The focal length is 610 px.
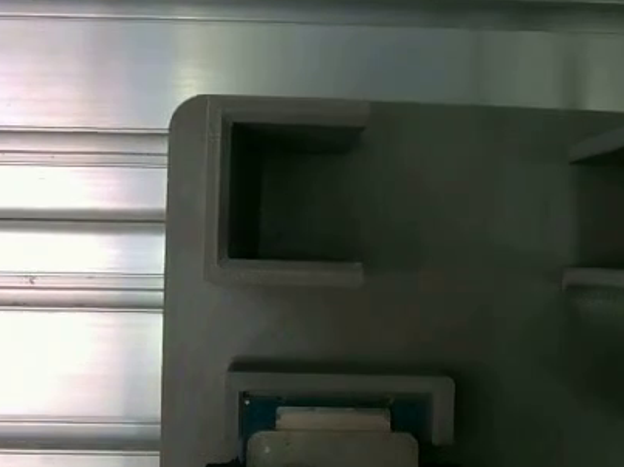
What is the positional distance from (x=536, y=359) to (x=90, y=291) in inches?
4.91

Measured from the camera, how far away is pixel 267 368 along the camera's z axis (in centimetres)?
16.1

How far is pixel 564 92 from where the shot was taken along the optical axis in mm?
174

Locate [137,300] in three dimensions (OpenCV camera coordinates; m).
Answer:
(-0.049, 0.019, 0.169)

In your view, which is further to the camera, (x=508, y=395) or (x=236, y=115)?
(x=508, y=395)

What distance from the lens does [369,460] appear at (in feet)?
0.466

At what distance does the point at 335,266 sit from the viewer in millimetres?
130

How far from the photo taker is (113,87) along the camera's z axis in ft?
0.553

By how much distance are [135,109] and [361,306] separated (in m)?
0.083

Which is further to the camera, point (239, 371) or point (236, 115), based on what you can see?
point (239, 371)

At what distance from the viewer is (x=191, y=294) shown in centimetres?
16.1

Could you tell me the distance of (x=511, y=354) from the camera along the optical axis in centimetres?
16.7

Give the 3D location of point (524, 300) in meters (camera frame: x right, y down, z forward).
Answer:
(0.058, 0.018, 0.168)

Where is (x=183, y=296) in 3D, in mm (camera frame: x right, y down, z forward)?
(-34, 17, 161)

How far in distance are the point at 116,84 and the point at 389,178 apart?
7.9cm

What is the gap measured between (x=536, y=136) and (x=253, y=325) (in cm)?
9.2

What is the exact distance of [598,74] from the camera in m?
0.175

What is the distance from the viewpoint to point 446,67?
0.568 ft

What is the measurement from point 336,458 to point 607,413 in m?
0.081

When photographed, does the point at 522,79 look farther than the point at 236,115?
Yes

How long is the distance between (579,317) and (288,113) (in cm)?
10.0
